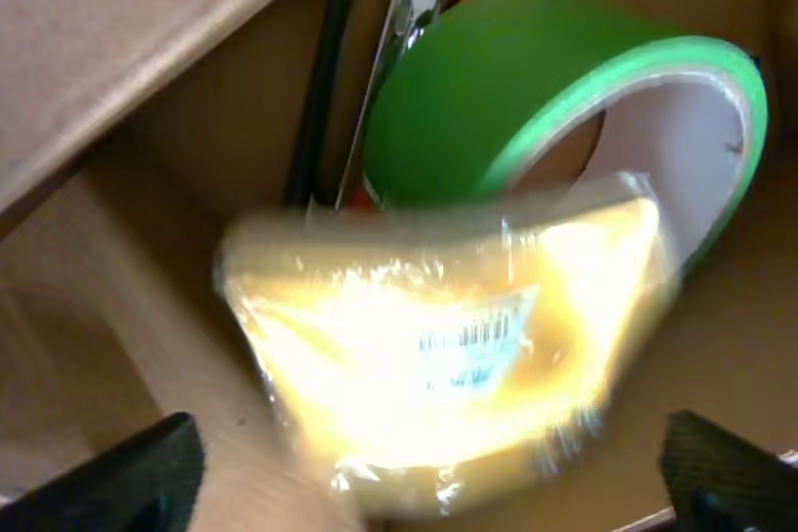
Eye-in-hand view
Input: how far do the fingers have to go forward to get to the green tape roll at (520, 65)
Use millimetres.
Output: 28
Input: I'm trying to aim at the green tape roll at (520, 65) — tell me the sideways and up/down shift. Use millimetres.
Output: 16 right; 67 up
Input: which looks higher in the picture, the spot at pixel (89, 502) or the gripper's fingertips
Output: the gripper's fingertips
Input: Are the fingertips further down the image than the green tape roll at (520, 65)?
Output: yes
